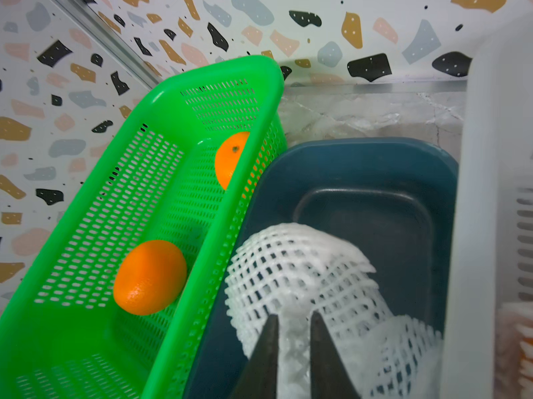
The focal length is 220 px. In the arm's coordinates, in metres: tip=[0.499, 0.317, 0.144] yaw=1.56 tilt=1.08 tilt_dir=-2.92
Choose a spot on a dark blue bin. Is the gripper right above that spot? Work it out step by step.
Dark blue bin: pixel (360, 162)
Going straight down, the gripper lands at: (307, 328)
Offset right in the image ≈ 0.035 m
Offset up in the image ≈ 0.123 m
Image right, in the arm's axes = (cos(yaw), sin(yaw)) = (cos(1.56), sin(1.56)) = (0.011, 1.000)
Image up, in the arm's axes = (-sin(yaw), cos(yaw)) = (-1.000, 0.011)
Move = offset right × image right + offset up × image up = 0.035 × (0.011, 1.000) + 0.123 × (-1.000, 0.011) = (-0.123, 0.036) m
New position = tip + move = (0.499, 0.317) + (-0.123, 0.036) = (0.376, 0.353) m
Length of the move = √((-0.123)² + 0.036²) = 0.128 m
Lined up (within 0.02 m)? 0.128 ≥ 0.02, so no
